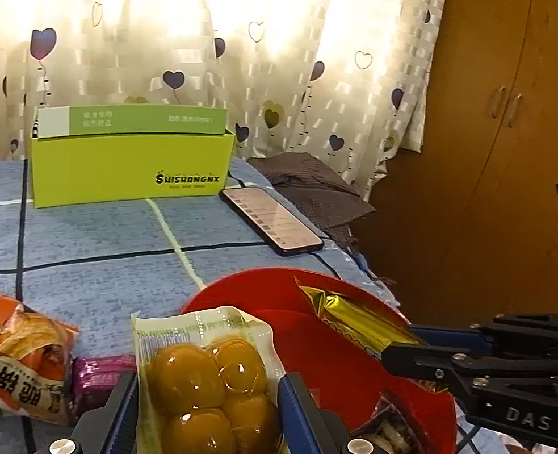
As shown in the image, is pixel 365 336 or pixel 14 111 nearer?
pixel 365 336

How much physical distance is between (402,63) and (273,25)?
0.389 meters

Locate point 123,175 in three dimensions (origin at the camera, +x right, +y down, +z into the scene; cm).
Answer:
(-19.3, -7.1, 41.1)

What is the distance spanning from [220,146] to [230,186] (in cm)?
8.7

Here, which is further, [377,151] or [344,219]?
[377,151]

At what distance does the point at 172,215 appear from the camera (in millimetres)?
422

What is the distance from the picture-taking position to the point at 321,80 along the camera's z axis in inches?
35.70

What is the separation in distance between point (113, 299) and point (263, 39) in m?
0.683

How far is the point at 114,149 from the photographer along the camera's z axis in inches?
15.23

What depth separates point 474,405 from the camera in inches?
4.34

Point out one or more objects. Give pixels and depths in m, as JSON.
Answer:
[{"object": "purple bar", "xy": [99, 374], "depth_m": 0.177}, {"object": "gold bar", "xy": [352, 317], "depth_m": 0.217}, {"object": "red bowl", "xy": [323, 348], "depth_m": 0.295}, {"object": "phone", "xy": [272, 220], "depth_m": 0.463}, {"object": "orange packet", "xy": [28, 359], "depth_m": 0.153}, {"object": "lime-green box", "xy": [130, 161], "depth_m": 0.407}]

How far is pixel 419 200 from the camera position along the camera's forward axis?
3.355 ft

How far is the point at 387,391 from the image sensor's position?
0.756 ft

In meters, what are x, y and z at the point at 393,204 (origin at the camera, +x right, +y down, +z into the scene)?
(0.374, -0.082, 1.098)

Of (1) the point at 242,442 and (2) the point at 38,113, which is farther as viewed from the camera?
(2) the point at 38,113

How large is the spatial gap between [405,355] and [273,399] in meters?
0.095

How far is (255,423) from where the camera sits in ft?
0.335

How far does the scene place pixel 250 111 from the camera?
0.840 m
